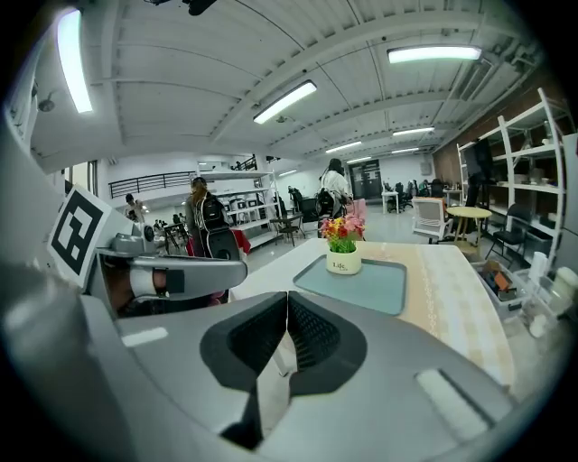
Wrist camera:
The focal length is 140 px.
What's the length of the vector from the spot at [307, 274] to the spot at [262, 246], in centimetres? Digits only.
287
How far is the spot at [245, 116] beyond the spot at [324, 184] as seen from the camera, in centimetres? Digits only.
44
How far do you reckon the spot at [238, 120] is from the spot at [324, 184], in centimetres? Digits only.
226
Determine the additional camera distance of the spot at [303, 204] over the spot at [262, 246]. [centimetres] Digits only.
65
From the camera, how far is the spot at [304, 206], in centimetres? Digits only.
387
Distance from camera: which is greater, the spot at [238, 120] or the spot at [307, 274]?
spot at [238, 120]
